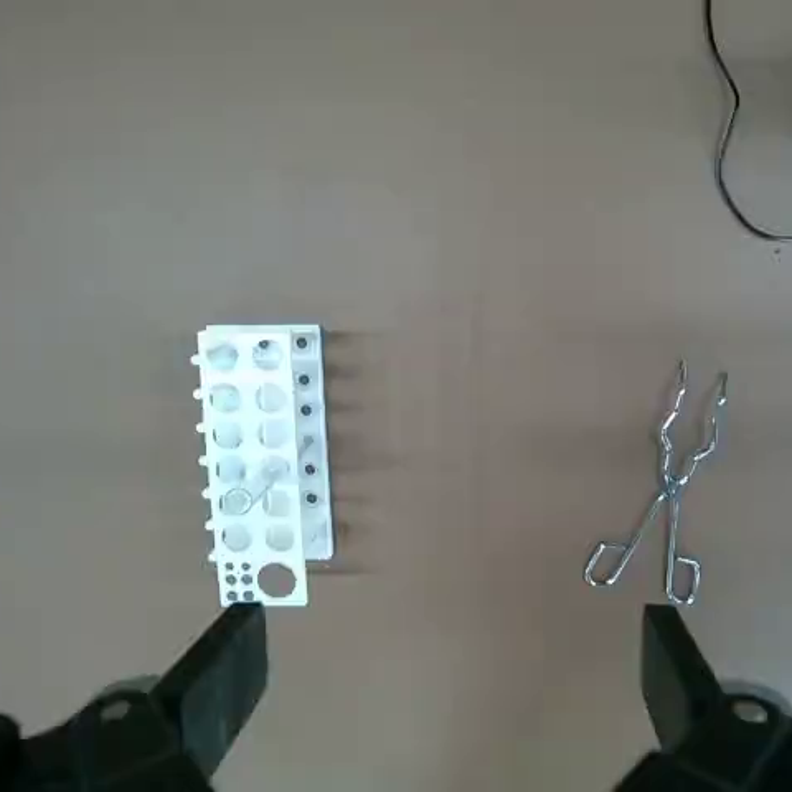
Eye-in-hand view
Depth reading at the white test-tube rack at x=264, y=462? -> 0.492m
How far across, left or right, is the white test-tube rack from the jaws? -> left by 0.173m
